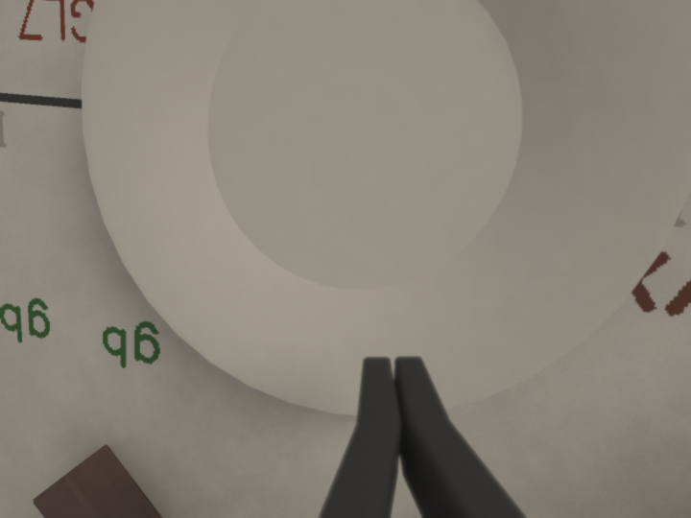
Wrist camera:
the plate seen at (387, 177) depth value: 122 millimeters.
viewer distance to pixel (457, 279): 120 millimeters.
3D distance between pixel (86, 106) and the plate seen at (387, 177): 100 millimeters.
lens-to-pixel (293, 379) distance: 130 millimeters.
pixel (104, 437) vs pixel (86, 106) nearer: Pixel (86, 106).
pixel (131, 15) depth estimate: 122 millimeters.
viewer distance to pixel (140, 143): 131 millimeters.
